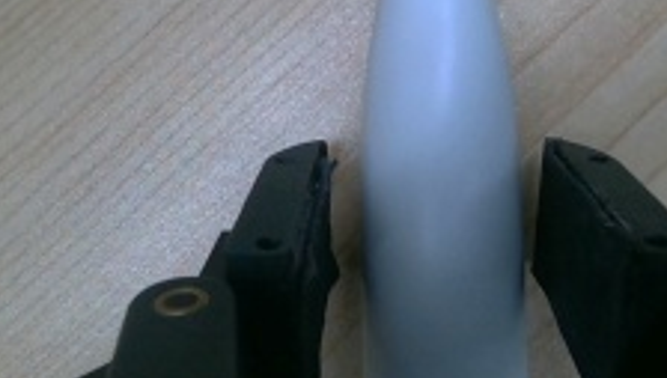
Operator: Now determine: pixel (403, 102) or pixel (129, 87), which is farther from the camera?
Robot: pixel (129, 87)
Operator: What is the distance between the camera and pixel (379, 129) in cm? Roughly is fine.
Robot: 9 centimetres
Operator: Estimate the camera's range to pixel (653, 102). Answer in cm. Roughly is fine.
Robot: 11 centimetres
Operator: Pixel (337, 328) or pixel (588, 215): which one is farther away from the camera?
Robot: pixel (337, 328)
Operator: how far is it pixel (588, 215) to pixel (337, 328)
Answer in cm. Roughly is fine.
Robot: 4 centimetres
